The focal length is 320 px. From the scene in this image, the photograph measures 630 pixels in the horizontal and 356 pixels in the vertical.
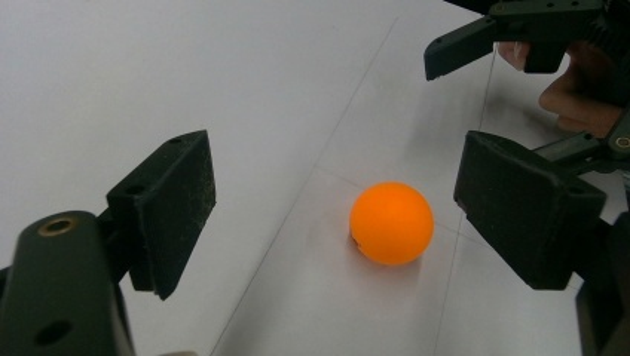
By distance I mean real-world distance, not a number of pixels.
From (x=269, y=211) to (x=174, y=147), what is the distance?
0.092 metres

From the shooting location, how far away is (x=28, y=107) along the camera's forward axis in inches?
7.17

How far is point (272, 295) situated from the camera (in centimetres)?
15.1

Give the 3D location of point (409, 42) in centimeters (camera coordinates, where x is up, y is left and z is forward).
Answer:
(12.0, -8.5, 28.3)

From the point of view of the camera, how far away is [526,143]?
0.784ft

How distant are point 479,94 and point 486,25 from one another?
0.298ft

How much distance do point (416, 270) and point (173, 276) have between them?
0.427 feet

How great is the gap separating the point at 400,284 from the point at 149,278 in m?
0.127

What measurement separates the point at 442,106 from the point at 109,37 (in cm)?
24.6

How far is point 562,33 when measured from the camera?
0.172 meters

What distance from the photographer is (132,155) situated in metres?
0.177

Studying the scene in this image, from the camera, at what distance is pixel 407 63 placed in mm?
267

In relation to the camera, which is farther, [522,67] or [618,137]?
[522,67]

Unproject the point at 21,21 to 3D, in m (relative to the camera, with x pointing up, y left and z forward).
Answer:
(0.106, 0.198, 0.217)

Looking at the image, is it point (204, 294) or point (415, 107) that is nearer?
point (204, 294)

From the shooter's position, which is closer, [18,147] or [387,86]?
[18,147]

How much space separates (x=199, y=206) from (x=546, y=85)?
323 mm

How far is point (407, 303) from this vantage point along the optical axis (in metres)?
0.160

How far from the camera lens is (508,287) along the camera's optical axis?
17.4 centimetres

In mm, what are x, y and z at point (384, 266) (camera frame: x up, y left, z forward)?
(-47, -37, 168)

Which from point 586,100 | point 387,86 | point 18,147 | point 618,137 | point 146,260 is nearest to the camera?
point 146,260

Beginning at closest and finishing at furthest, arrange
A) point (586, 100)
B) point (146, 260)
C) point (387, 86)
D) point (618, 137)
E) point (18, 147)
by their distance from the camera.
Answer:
point (146, 260) → point (618, 137) → point (18, 147) → point (586, 100) → point (387, 86)

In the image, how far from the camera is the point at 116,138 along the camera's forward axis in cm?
18.1
